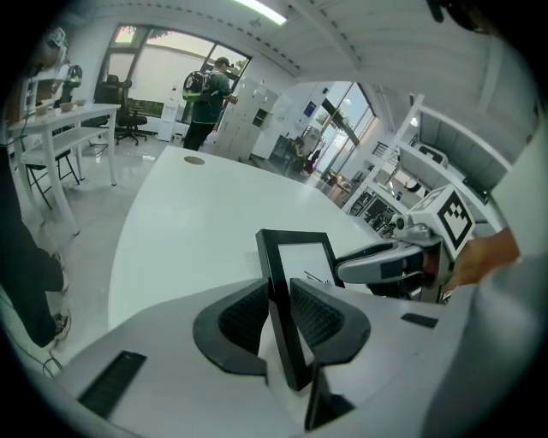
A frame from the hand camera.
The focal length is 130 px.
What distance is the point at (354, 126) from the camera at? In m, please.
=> 4.612 meters
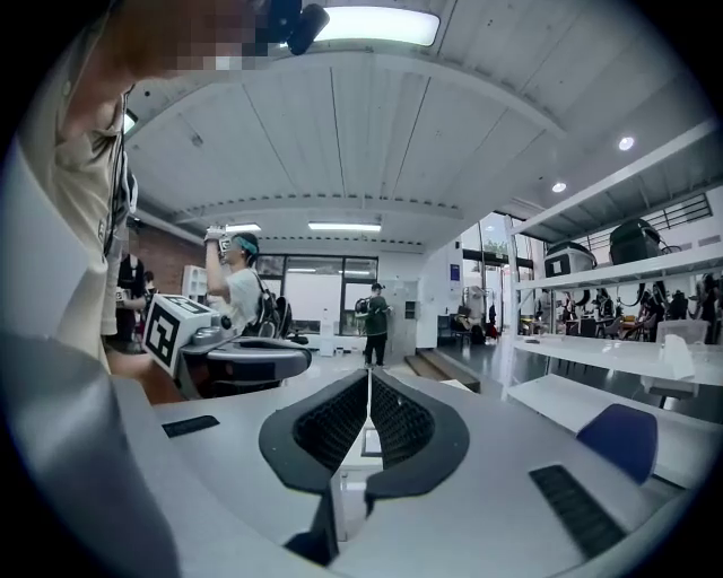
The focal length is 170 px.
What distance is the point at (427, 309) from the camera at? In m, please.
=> 3.968 meters
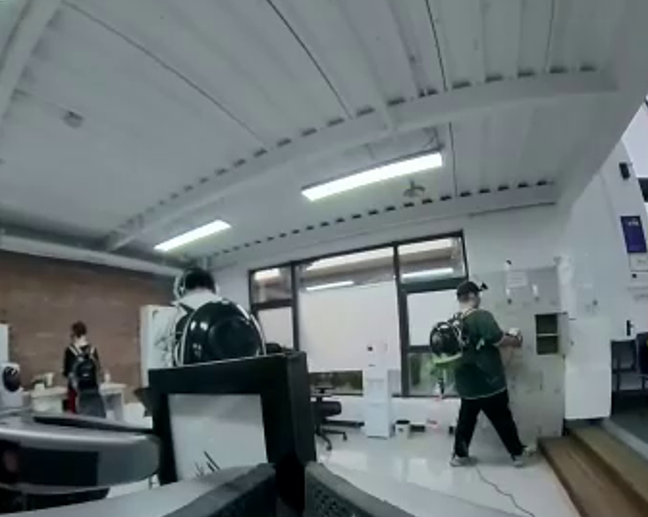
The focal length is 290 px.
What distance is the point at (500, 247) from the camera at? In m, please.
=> 3.567 meters
